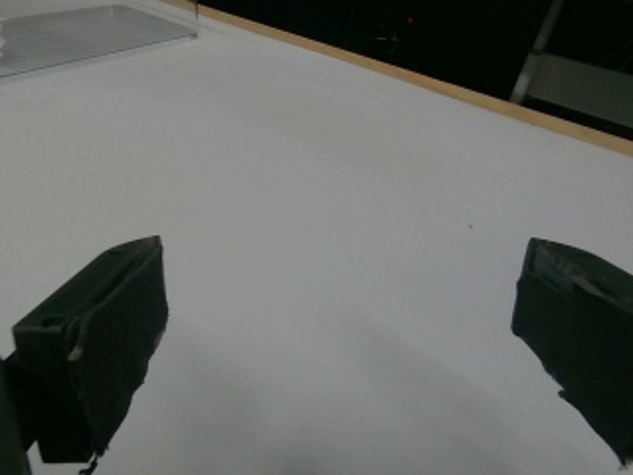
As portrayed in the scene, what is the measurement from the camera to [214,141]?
0.297m

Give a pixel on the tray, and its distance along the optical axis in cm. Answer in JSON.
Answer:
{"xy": [74, 30], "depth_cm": 44.2}

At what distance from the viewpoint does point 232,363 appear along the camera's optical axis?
0.549 ft

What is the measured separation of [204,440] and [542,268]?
119mm

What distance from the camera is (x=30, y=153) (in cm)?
26.0

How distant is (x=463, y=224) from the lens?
0.834 feet

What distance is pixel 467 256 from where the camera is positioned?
0.232 meters

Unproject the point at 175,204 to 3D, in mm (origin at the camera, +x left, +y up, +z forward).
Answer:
(80, 18, 238)

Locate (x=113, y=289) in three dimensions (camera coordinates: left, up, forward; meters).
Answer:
(0.033, -0.009, 0.069)

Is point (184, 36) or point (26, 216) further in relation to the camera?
point (184, 36)

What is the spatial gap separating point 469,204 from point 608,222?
0.281ft

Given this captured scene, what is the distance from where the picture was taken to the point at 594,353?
0.243 feet

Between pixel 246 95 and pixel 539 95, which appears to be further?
pixel 539 95

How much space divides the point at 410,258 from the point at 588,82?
1.618 m

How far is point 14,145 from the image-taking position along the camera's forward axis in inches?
10.47

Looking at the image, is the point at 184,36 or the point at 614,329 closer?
the point at 614,329

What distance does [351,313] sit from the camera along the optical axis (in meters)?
0.193

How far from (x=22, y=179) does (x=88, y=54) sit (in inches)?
8.34
